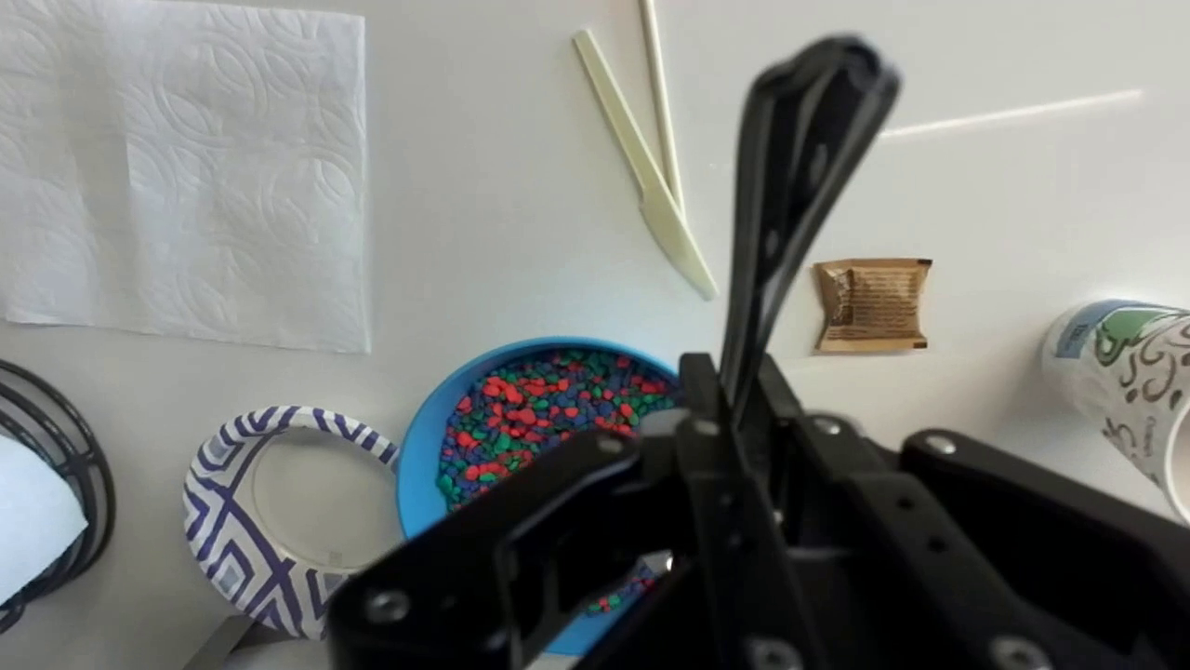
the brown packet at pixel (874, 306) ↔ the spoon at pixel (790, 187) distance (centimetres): 25
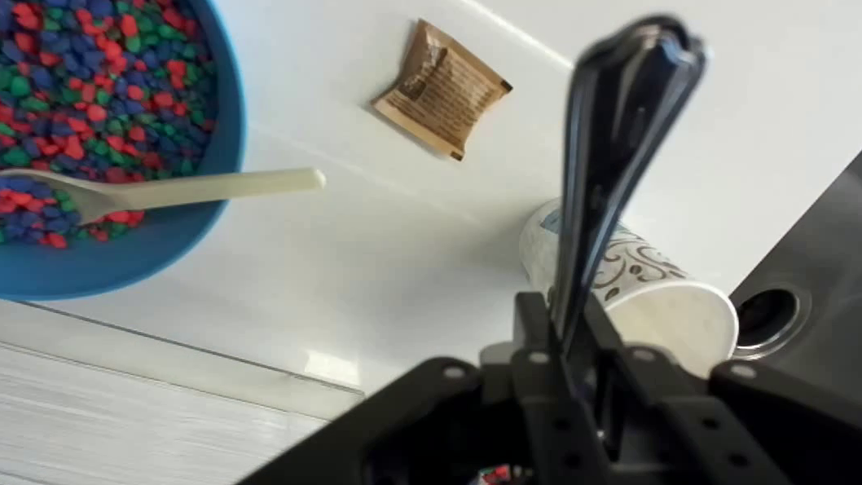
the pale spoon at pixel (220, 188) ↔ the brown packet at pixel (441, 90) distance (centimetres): 12
